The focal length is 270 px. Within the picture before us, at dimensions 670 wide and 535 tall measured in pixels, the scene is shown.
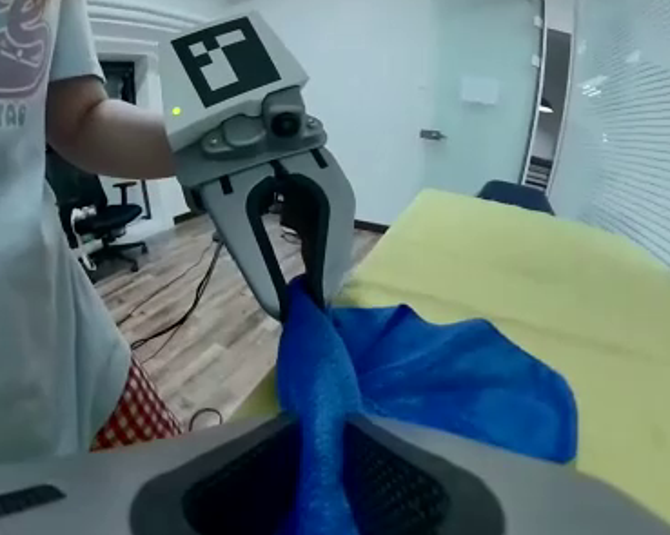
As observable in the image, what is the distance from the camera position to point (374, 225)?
2.74 meters

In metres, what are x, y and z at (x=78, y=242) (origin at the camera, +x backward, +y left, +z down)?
(-1.650, 2.006, -0.221)

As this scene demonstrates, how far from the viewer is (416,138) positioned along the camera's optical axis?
2247 millimetres

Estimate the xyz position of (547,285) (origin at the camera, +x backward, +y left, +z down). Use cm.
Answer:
(-27.3, -24.7, 1.9)

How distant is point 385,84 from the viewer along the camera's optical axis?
2162 mm

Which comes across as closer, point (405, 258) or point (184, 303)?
point (405, 258)

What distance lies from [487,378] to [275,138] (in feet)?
0.66

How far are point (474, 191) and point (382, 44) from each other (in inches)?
60.34

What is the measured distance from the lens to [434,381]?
15.0cm

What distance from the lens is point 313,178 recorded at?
17.5 centimetres

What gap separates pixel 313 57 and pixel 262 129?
115.31 inches

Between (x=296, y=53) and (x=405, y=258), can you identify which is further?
(x=296, y=53)

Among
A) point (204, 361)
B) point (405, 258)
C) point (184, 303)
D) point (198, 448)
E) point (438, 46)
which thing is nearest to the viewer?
point (198, 448)

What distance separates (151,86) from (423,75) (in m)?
2.57

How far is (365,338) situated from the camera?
0.18 meters

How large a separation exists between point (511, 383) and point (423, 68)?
2621mm

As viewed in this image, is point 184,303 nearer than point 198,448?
No

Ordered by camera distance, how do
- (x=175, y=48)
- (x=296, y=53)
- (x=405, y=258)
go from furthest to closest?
(x=296, y=53), (x=405, y=258), (x=175, y=48)

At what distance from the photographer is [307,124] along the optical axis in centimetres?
16.6

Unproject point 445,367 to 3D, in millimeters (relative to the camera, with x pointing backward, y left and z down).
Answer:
(-157, -69, 61)

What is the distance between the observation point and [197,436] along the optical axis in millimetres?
74

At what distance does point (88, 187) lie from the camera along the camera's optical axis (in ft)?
5.63

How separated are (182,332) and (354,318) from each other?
1.43 meters
